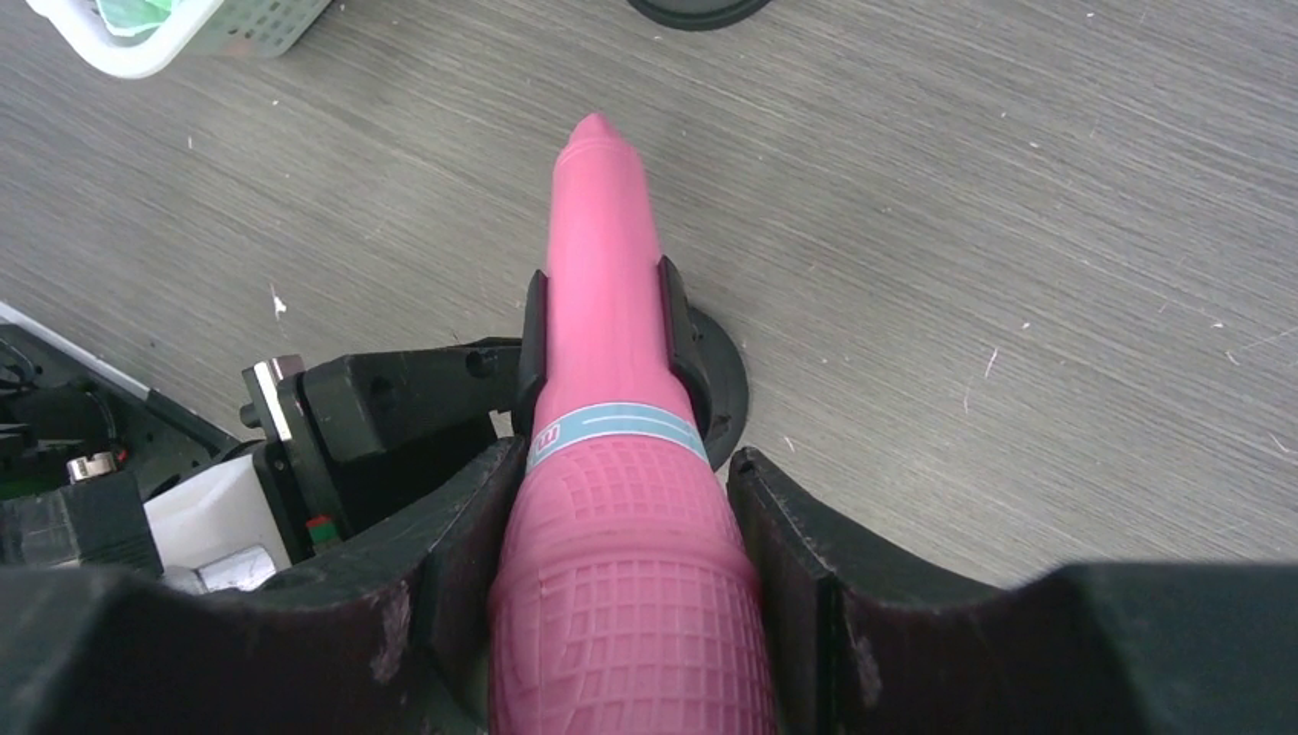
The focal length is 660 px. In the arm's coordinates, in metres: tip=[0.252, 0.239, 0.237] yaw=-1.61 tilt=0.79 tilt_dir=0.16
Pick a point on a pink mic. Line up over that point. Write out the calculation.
Pink mic: pixel (628, 643)
Where the gripper would land: (627, 456)
Error right in the image ~ 0.013 m
Error up in the image ~ -0.010 m
Image right, in the arm's axes = (cos(yaw), sin(yaw)) = (cos(-1.61), sin(-1.61)) = (-0.039, -0.999)
Image up, in the arm's axes = (-sin(yaw), cos(yaw)) = (0.999, -0.039)
Move = error right * image right + error up * image up = 0.013 * (-0.039, -0.999) + (-0.010) * (0.999, -0.039) = (-0.010, -0.013) m
Goal = tip + move = (0.252, 0.239) + (-0.010, -0.013) = (0.242, 0.226) m
Distance to move = sqrt((-0.010)**2 + (-0.013)**2) = 0.016 m
Already lined up (within 0.02 m)? 0.016 < 0.02, so yes
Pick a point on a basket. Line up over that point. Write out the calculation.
Basket: pixel (127, 62)
Where the gripper would land: (627, 456)
Error right in the image ~ -0.269 m
Error up in the image ~ 0.151 m
Image right, in the arm's axes = (cos(yaw), sin(yaw)) = (cos(-1.61), sin(-1.61)) = (-0.039, -0.999)
Image up, in the arm's axes = (-sin(yaw), cos(yaw)) = (0.999, -0.039)
Move = error right * image right + error up * image up = -0.269 * (-0.039, -0.999) + 0.151 * (0.999, -0.039) = (0.161, 0.263) m
Goal = tip + move = (0.252, 0.239) + (0.161, 0.263) = (0.413, 0.502) m
Distance to move = sqrt(0.161**2 + 0.263**2) = 0.308 m
Already lined up (within 0.02 m)? 0.308 >= 0.02, so no
